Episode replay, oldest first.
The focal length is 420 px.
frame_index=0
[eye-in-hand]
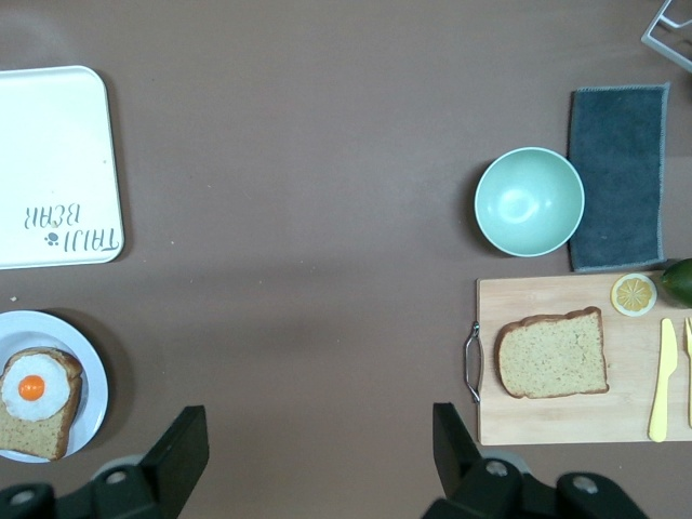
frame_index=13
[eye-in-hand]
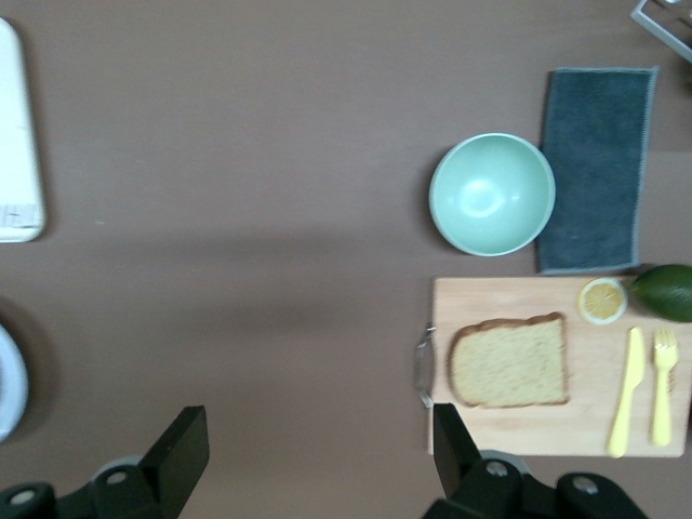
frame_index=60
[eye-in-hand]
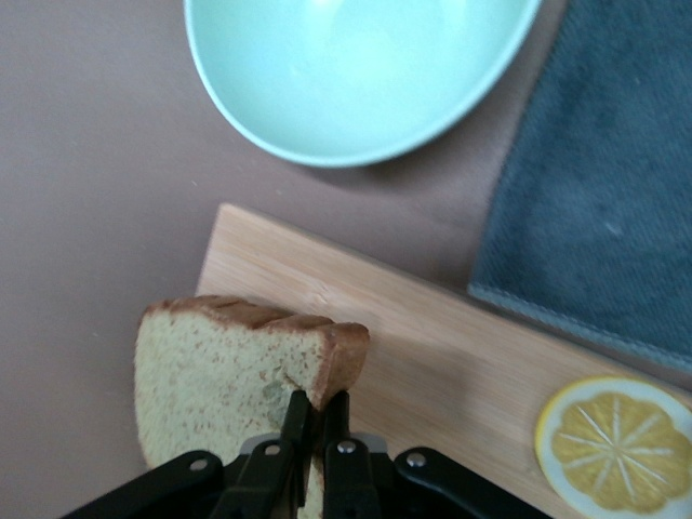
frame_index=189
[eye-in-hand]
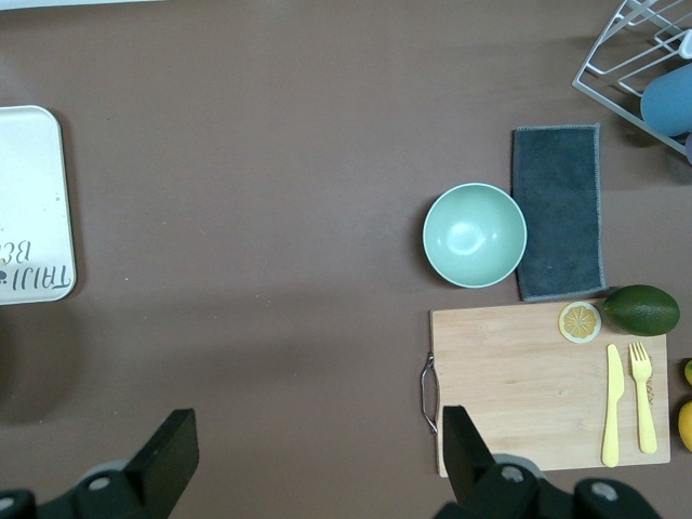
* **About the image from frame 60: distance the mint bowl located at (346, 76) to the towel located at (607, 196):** 12.0 centimeters
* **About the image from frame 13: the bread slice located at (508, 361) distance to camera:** 52.4 centimeters
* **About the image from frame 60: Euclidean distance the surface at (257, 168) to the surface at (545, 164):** 13.9 centimeters
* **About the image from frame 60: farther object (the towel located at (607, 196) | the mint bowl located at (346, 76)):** the mint bowl
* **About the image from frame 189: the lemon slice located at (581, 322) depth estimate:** 57.4 centimeters
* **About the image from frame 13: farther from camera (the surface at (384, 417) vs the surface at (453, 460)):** the surface at (384, 417)
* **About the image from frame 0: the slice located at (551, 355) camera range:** 54.7 centimeters
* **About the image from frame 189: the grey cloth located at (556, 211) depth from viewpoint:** 57.9 centimeters
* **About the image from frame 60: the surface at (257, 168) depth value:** 22.3 centimeters
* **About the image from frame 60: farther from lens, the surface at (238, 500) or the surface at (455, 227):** the surface at (455, 227)
